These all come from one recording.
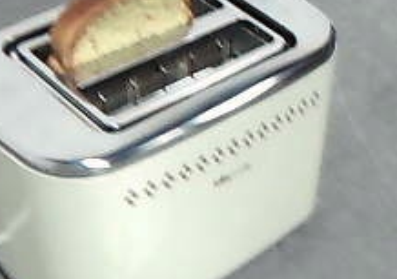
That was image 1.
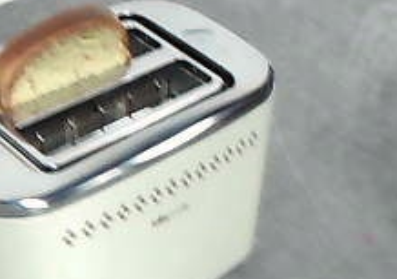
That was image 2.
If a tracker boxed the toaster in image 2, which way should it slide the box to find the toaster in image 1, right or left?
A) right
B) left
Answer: A
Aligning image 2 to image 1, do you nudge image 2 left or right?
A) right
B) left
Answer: A
